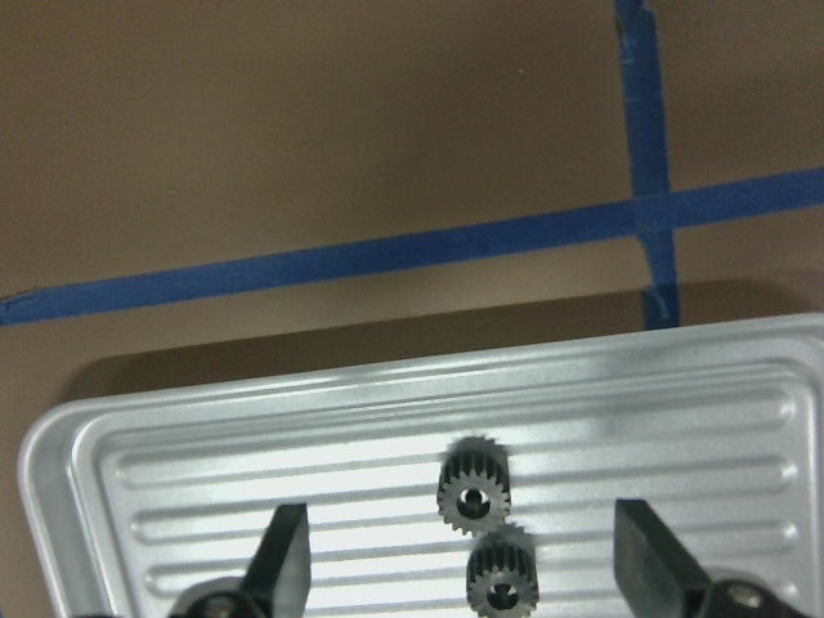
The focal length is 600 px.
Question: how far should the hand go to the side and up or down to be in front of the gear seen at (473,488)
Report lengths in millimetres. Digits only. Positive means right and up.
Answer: [5, 4]

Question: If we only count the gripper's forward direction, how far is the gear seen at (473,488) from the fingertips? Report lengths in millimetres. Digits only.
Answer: 13

